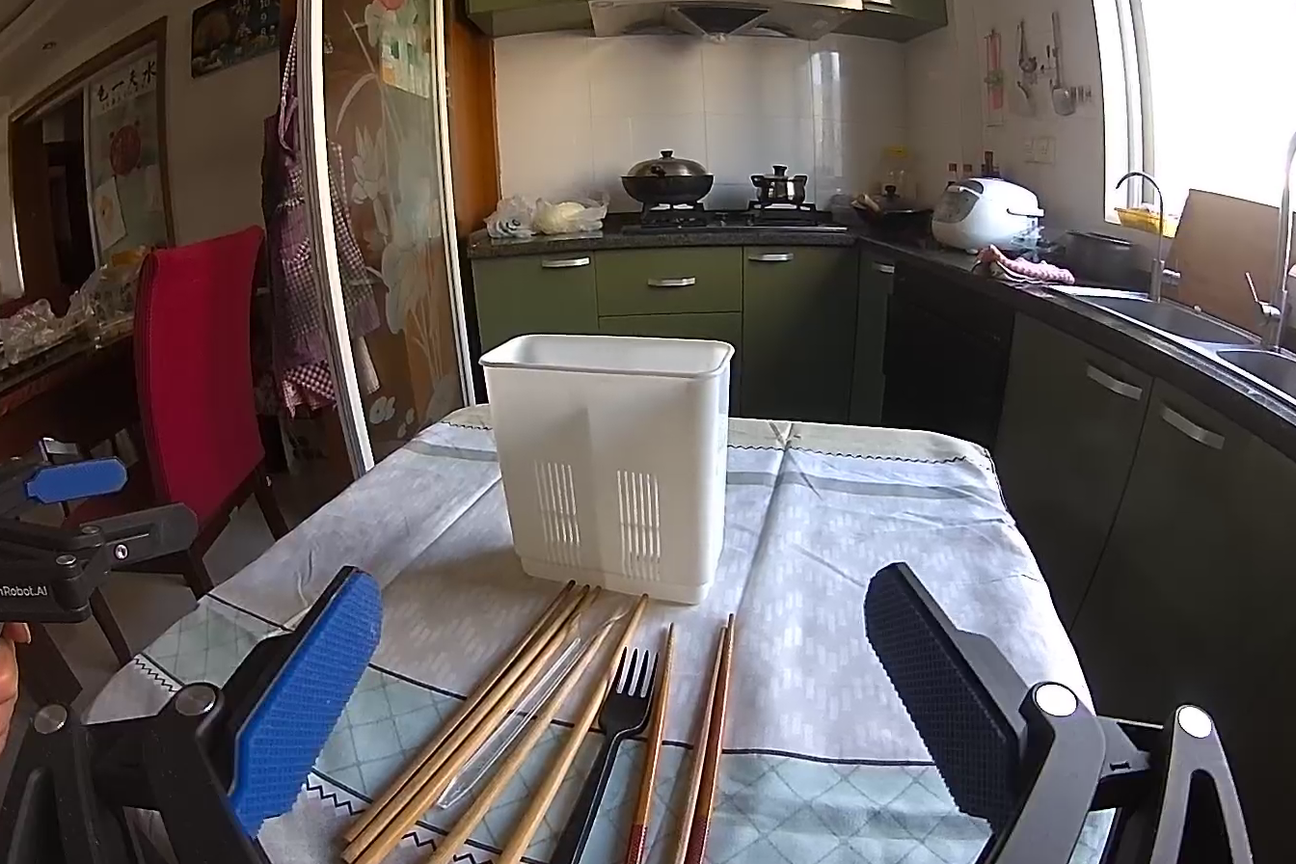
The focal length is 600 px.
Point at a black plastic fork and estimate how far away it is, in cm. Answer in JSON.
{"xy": [622, 717], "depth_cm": 28.1}
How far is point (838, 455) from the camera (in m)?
0.538
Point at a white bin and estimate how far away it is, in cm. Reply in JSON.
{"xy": [611, 430], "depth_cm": 33.1}
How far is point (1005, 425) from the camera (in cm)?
102.3
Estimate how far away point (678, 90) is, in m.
2.106
